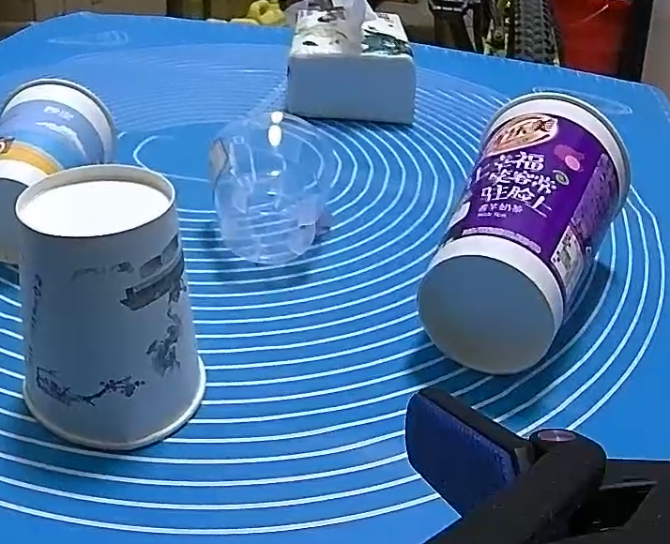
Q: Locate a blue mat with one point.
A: column 384, row 475
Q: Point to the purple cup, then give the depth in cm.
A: column 529, row 226, 24.8 centimetres
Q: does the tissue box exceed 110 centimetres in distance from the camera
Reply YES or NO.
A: NO
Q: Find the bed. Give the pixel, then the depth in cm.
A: bed not visible
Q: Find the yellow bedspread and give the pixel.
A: not in this picture
